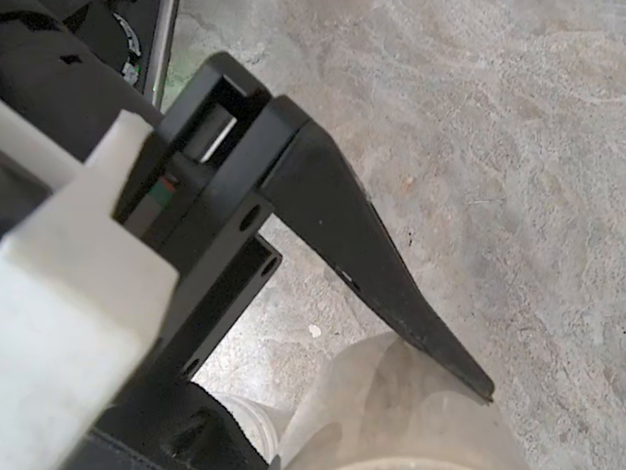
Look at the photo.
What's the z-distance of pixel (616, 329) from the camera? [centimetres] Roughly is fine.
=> 37 centimetres
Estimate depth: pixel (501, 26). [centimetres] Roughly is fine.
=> 45 centimetres
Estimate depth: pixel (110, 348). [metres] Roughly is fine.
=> 0.08 metres
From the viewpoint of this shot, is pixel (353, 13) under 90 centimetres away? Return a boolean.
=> true
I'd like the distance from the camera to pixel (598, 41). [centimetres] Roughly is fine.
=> 43 centimetres
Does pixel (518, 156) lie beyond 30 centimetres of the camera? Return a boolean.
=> true
